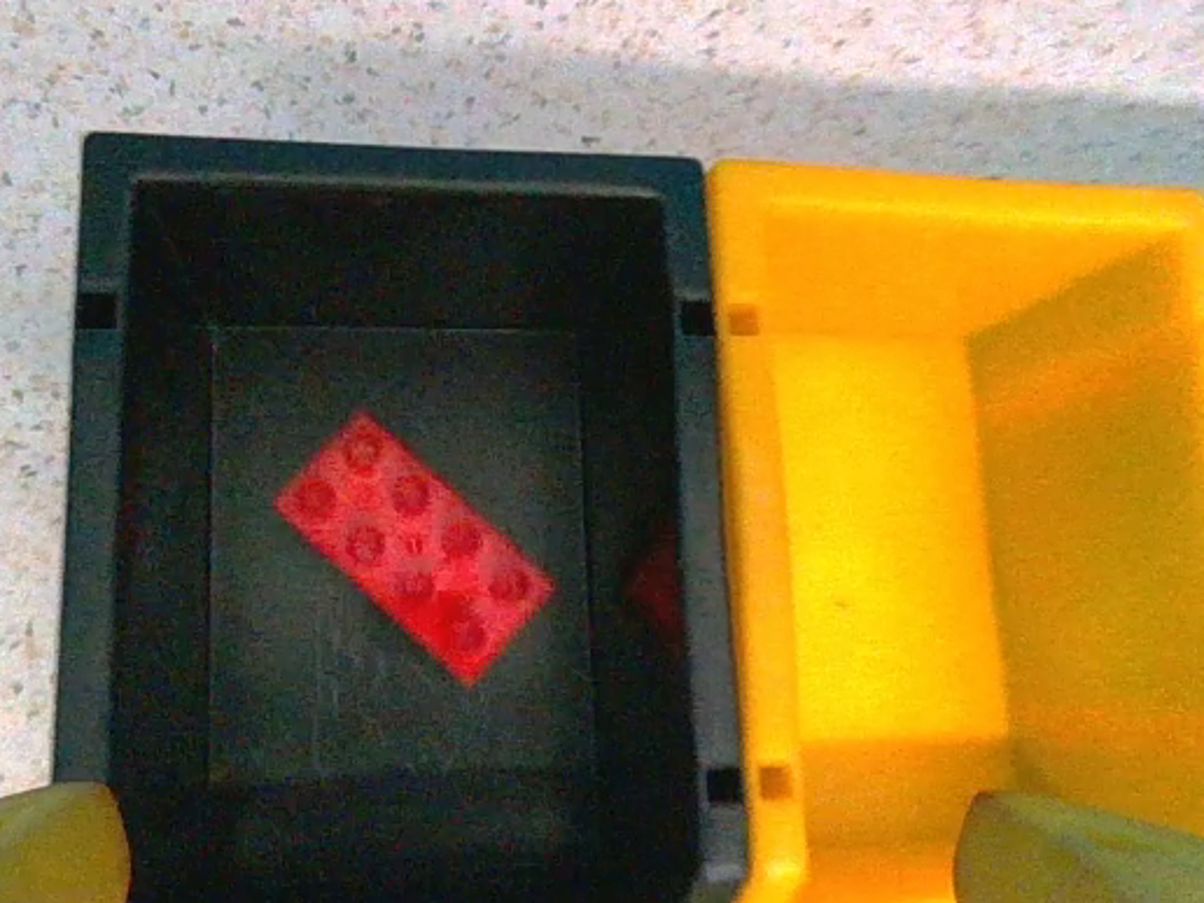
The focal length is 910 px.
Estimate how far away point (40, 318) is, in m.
0.236
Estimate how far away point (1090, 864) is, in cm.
7.2
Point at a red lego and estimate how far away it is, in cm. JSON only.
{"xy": [444, 575], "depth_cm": 22.2}
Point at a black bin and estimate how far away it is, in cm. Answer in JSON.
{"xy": [376, 838], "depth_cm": 22.7}
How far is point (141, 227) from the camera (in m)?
0.171
